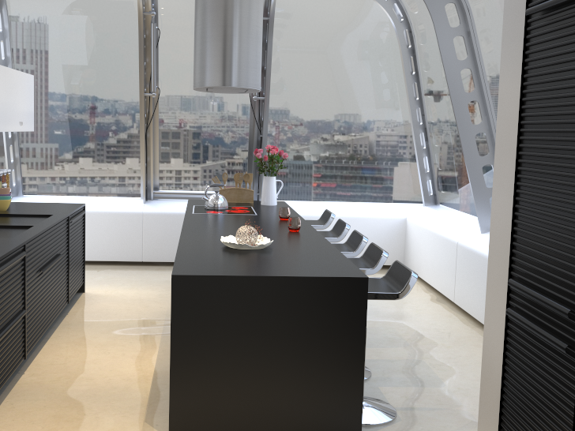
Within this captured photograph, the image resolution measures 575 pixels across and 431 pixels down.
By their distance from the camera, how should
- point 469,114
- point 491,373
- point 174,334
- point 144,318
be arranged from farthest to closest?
point 469,114 → point 144,318 → point 174,334 → point 491,373

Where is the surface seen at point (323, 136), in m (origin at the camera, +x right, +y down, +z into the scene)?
(0.43, -0.94, 8.33)

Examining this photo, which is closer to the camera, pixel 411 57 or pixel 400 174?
pixel 411 57

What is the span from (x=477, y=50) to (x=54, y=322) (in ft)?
14.1

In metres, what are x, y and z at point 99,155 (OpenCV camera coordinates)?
(-2.20, -0.70, 8.14)

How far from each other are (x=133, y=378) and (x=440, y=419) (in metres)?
1.89

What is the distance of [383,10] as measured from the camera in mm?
7739

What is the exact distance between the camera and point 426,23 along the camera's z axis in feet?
24.0

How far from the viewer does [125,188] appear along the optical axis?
833 cm

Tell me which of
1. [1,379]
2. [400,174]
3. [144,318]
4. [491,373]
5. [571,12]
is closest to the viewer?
[571,12]

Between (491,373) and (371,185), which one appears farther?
(371,185)

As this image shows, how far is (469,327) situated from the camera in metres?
5.96

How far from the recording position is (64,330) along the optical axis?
5.40 metres

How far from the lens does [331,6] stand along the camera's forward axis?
7.65 meters

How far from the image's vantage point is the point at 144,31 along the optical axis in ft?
24.4

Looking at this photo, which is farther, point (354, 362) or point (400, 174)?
point (400, 174)

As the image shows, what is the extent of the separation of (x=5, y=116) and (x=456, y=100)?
386 cm

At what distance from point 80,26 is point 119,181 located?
6.08ft

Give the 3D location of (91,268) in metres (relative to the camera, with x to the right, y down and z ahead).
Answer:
(-2.19, 0.59, 7.74)

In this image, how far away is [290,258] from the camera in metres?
4.07

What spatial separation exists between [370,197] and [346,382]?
17.0 feet

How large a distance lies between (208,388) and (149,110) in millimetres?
4985

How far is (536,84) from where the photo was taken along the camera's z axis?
8.97 feet
